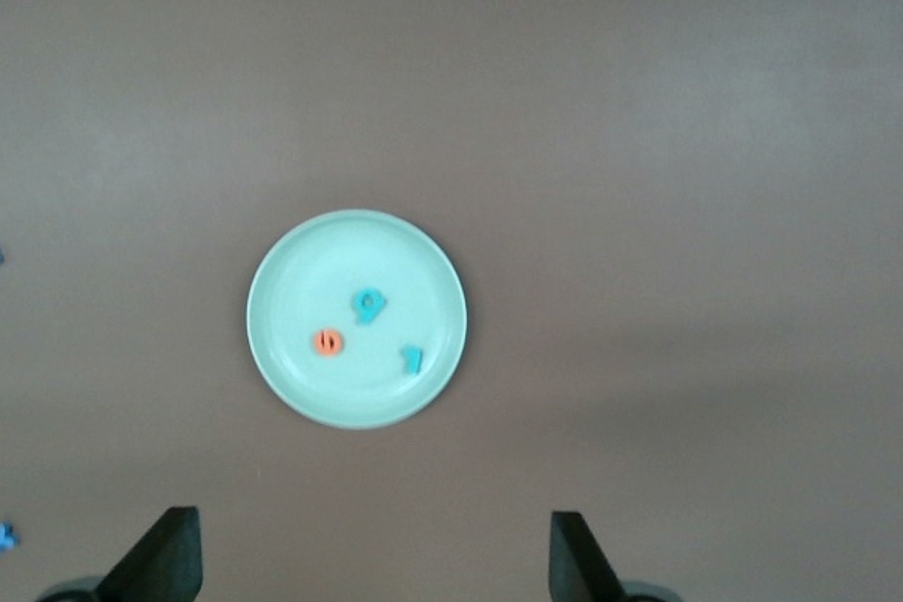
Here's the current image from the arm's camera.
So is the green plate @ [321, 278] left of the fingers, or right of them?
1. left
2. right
1
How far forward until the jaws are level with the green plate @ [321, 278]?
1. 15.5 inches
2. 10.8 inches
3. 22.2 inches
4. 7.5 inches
1
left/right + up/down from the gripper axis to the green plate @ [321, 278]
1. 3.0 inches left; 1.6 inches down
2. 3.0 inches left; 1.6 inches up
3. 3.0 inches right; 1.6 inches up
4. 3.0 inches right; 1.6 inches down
2
